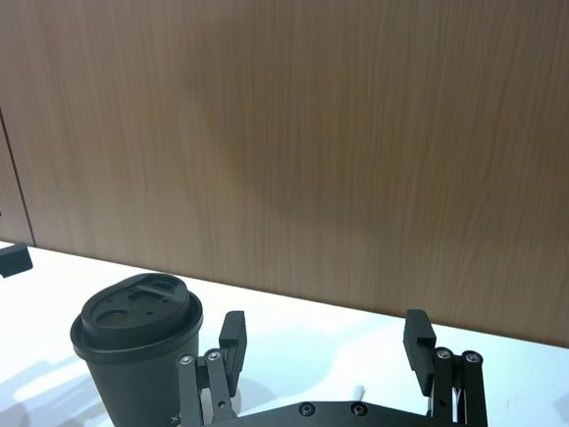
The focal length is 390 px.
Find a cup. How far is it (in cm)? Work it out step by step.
Position in the image: (129, 333)
Edges: (96, 385), (197, 332)
Apparent size = √((197 − 96)² + (385 − 332)²) = 114 px
Real size ≈ 7.5 cm
Depth = focal length × real size ÷ apparent size = 390 × 7.5 ÷ 114 = 25.7 cm
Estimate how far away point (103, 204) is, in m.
0.542
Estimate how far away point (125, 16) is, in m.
0.427
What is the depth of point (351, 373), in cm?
36.1
